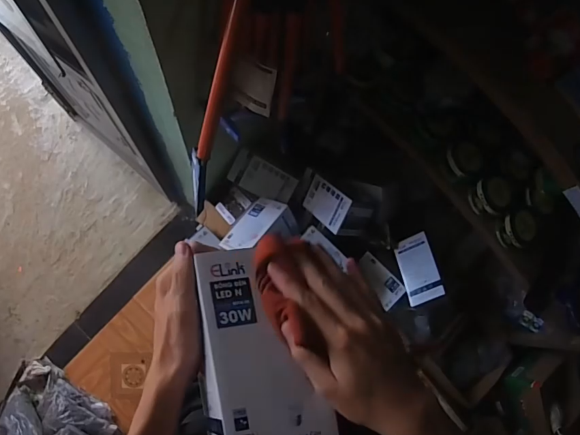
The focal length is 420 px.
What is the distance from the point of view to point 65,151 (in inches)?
56.14

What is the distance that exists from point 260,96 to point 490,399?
1245mm

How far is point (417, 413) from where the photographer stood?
310 mm

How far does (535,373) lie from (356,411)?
1053 millimetres

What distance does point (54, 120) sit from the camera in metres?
1.428

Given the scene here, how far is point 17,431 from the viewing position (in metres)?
0.927

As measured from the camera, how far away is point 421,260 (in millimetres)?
1062

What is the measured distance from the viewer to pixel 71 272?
1.344 metres

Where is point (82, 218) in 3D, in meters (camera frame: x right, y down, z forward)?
(-0.740, -0.014, 1.382)

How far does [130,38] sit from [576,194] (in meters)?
0.733

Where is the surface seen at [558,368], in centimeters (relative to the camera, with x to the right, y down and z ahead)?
(81.5, 37.6, 98.5)

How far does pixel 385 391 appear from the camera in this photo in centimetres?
30.9

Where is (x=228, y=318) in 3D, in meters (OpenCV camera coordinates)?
(-0.050, 0.084, 0.338)

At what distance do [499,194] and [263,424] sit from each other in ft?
2.616

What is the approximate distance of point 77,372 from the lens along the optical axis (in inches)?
47.90

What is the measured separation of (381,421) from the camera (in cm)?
30.7
